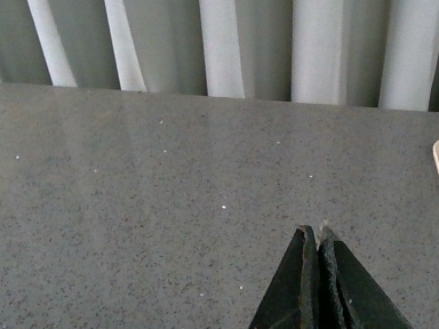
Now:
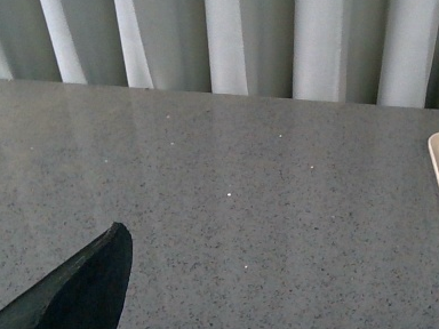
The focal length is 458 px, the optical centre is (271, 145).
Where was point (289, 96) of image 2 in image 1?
[288, 98]
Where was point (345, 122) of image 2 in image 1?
[346, 127]
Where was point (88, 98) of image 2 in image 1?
[78, 103]
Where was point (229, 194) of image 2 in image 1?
[224, 207]
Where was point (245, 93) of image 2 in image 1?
[241, 95]
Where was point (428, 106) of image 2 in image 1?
[432, 109]
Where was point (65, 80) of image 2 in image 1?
[55, 83]
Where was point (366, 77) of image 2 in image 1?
[367, 79]
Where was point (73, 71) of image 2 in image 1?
[63, 73]
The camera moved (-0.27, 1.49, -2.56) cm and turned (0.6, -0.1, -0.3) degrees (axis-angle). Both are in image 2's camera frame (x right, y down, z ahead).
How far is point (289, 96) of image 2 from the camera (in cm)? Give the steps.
In image 1: (288, 98)
Lens distortion: small
Without the rotation = (288, 98) rotated by (-0.6, 0.1, 0.3) degrees = (289, 103)
Shift in y = 103 - 96 = 7 px, too small to triangulate
Estimated depth ≈ 73.4 cm
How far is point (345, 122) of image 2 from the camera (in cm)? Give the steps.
In image 1: (346, 127)
Lens distortion: small
Without the rotation = (346, 127) rotated by (-0.6, 0.1, 0.3) degrees = (347, 132)
Shift in y = 132 - 122 = 10 px
Pixels from centre = 132 - 145 = -13 px
Depth = (focal length * move down - pixels from centre * move ahead) / shift = (458 * 1.49 - (-13) * (-2.56)) / 10 = (682.42 - 33.28) / 10 = 649.14 / 10 = 64.9 cm
